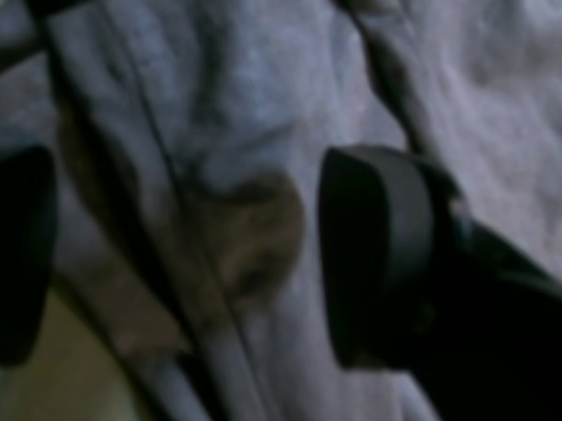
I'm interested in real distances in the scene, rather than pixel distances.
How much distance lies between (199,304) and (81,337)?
2.9cm

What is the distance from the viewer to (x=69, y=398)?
0.117 metres

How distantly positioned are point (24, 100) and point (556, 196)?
232 mm

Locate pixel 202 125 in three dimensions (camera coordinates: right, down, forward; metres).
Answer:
(-0.018, -0.020, 0.120)

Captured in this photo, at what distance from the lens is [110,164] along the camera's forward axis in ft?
0.377

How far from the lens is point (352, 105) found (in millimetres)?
170

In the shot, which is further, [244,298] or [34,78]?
[244,298]

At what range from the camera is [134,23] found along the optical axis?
0.111 meters

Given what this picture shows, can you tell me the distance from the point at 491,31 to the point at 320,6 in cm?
8.4

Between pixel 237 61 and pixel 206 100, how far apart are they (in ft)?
0.037

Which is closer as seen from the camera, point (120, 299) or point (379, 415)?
point (120, 299)

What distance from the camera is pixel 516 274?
2.96 inches

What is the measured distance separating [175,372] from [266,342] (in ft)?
0.084

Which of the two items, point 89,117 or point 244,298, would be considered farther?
point 244,298

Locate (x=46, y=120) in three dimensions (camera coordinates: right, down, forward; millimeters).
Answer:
(-51, -20, 108)

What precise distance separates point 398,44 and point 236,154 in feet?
0.271

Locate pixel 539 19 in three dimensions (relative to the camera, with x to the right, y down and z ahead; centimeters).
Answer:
(9.1, -6.9, 20.8)

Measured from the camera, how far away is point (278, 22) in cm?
12.9

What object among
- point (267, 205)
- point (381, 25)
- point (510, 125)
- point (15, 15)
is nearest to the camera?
point (15, 15)

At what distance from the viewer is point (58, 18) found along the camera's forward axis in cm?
10.4

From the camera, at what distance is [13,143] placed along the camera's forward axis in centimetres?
10.3

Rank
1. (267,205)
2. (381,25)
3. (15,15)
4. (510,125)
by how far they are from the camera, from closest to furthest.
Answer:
(15,15) → (267,205) → (381,25) → (510,125)

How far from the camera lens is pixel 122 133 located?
11.3 centimetres
